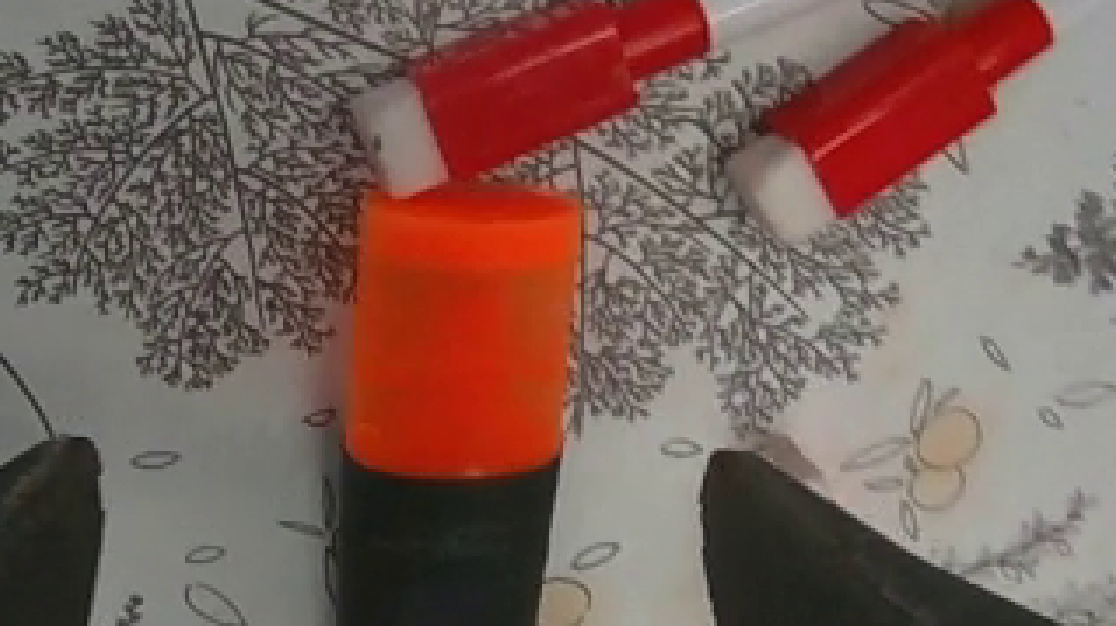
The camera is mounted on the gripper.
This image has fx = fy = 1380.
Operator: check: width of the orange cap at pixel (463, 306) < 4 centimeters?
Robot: Yep
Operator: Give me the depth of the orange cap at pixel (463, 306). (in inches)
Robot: 6.2
